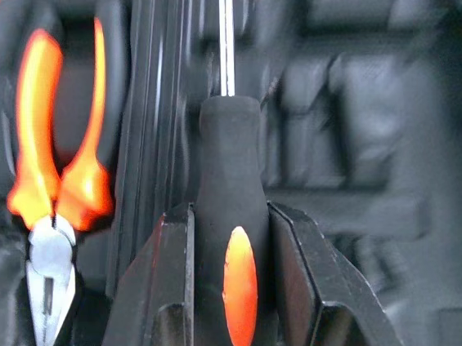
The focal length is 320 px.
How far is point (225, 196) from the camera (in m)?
0.08
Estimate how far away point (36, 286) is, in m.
0.11
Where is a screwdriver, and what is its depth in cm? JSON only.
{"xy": [232, 278], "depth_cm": 7.5}
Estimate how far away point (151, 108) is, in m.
0.11
